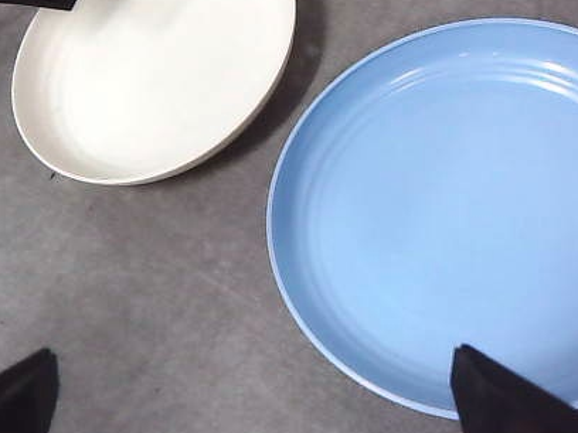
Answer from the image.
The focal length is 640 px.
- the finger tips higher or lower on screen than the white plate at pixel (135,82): lower
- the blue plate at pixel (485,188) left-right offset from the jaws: right 11.5 centimeters
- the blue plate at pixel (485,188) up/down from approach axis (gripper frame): down 3.2 centimeters
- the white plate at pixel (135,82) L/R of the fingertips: left
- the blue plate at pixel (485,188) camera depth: 32.0 centimeters
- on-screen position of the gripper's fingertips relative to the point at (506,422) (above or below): above
